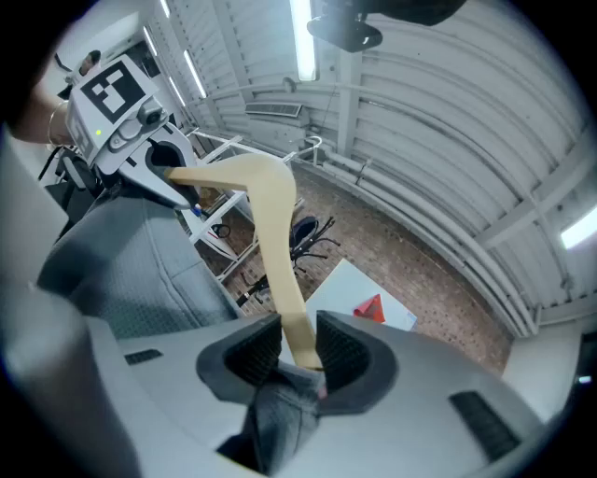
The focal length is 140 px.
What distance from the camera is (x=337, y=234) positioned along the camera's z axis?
1464 millimetres

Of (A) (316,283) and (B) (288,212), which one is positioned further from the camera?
(A) (316,283)

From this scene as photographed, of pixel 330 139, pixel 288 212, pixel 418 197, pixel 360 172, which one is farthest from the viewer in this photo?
pixel 330 139

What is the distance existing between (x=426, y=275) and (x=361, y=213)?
995 mm

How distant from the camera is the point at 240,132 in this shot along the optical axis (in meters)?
2.901

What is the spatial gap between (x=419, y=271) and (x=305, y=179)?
176.8cm

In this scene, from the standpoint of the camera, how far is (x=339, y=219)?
5.051ft

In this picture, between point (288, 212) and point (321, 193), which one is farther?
point (321, 193)

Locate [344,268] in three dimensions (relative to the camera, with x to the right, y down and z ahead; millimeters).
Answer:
(235, 157, 703)

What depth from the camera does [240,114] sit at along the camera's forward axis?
2.370m

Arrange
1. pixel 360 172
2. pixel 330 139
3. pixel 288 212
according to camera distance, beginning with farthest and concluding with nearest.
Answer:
pixel 330 139
pixel 360 172
pixel 288 212

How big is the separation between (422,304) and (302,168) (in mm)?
2248

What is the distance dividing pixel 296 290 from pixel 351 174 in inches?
65.28

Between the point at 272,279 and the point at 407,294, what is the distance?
1.551 metres

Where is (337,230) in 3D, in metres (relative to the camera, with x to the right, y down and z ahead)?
(0.409, -0.086, 1.488)

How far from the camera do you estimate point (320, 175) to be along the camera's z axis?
1868 mm

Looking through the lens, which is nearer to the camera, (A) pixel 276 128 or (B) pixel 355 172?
(B) pixel 355 172

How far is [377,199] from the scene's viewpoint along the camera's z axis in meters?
1.382

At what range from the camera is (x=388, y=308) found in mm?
587

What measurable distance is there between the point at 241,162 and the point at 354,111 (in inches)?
65.63

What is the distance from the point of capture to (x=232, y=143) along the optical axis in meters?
1.394

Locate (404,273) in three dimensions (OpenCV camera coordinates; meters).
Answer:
(1.054, 0.350, 1.204)

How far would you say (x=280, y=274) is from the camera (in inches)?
4.24
